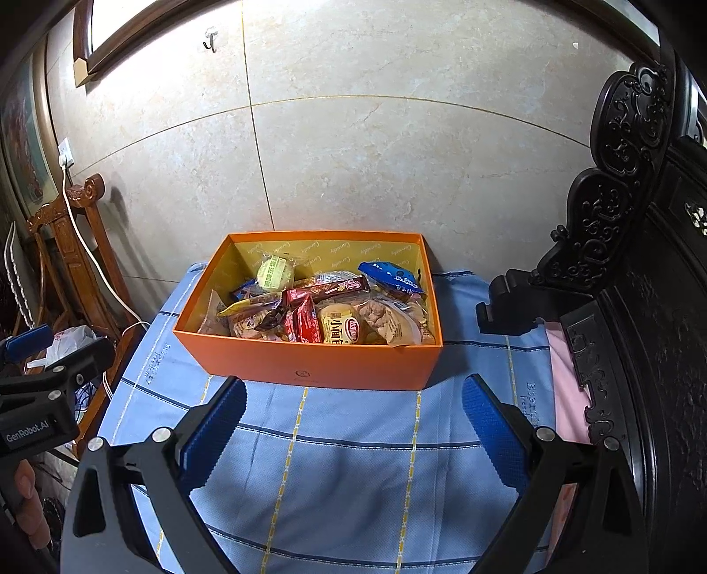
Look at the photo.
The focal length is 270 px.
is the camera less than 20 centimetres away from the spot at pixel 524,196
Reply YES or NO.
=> NO
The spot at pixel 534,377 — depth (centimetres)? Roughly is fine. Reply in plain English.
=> Measured from the camera, the spot at pixel 534,377 is 36 centimetres away.
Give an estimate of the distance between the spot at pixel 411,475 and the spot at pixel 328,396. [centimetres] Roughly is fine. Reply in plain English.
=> As the crow flies, the spot at pixel 411,475 to the spot at pixel 328,396 is 16 centimetres.
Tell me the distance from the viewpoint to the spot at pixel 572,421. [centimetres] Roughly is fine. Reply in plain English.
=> The camera sees the spot at pixel 572,421 at a depth of 29 centimetres.
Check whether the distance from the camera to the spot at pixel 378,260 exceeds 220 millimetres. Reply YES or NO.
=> YES
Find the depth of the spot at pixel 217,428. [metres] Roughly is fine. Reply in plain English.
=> The spot at pixel 217,428 appears at a camera distance of 0.08 metres.
